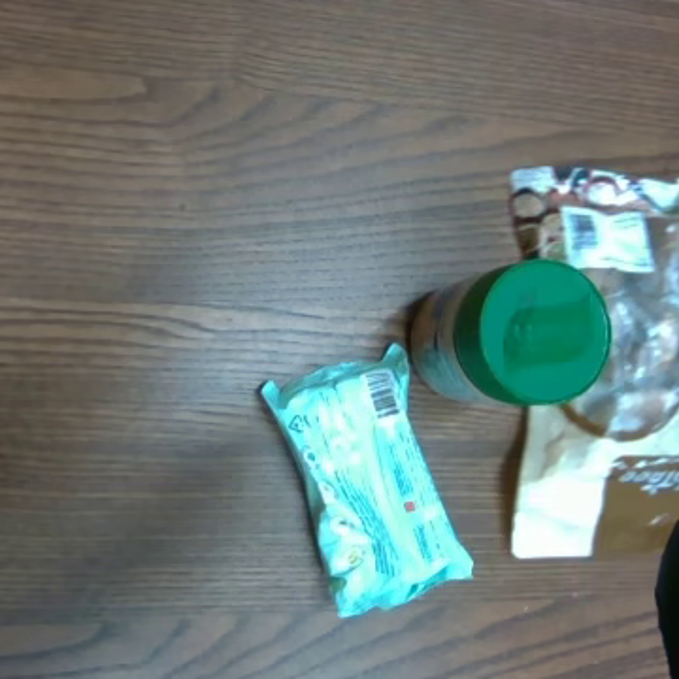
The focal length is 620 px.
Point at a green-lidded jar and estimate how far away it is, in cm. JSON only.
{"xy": [512, 329], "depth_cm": 26.7}
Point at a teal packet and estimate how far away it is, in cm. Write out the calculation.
Location: (391, 547)
Edges: (331, 367), (406, 601)
Apparent size = √((406 - 331)² + (601 - 367)²) = 246 px
Physical size ≈ 12.5 cm
Distance from the camera = focal length · physical size / apparent size = 620 · 12.5 / 246 = 31.5 cm
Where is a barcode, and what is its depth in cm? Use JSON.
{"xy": [378, 378], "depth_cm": 32.0}
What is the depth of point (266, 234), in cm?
33.6
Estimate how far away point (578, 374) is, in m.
0.27
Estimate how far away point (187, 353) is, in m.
0.32
